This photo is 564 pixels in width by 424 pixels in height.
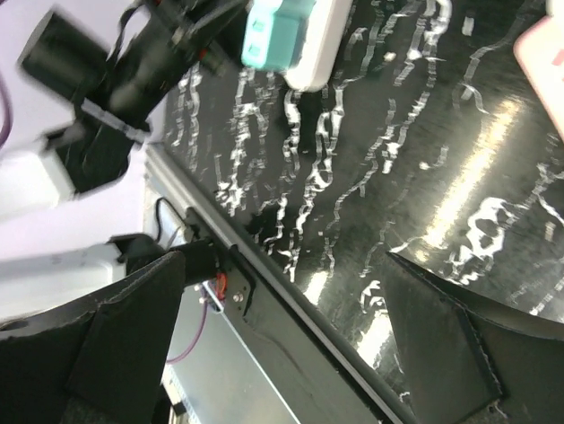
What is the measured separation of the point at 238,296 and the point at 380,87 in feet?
1.10

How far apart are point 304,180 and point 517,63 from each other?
208 mm

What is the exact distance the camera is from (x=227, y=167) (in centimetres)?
48.7

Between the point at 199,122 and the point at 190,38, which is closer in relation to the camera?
the point at 190,38

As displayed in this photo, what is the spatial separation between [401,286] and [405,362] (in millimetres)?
26

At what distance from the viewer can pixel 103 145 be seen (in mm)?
349

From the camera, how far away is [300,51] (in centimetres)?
29.1

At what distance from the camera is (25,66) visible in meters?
0.30

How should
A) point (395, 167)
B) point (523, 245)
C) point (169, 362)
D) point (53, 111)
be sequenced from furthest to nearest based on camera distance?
point (169, 362) > point (53, 111) > point (395, 167) > point (523, 245)

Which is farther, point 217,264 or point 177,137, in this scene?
point 177,137

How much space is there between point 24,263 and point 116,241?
0.327ft

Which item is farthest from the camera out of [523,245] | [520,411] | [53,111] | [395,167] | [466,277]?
[53,111]

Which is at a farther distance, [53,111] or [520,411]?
[53,111]

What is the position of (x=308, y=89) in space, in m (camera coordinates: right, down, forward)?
(0.024, -0.109, 0.314)

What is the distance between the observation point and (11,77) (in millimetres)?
526

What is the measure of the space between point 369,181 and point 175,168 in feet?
1.36

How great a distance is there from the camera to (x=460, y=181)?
246 millimetres

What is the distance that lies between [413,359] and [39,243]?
803 mm

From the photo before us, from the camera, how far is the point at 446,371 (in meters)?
0.09

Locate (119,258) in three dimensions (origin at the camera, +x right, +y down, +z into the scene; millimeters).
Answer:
(-196, 56, 424)

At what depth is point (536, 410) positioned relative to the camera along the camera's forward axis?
6.0cm

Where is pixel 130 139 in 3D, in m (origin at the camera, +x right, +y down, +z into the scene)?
(-0.156, -0.074, 0.363)

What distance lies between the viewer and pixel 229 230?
510 mm
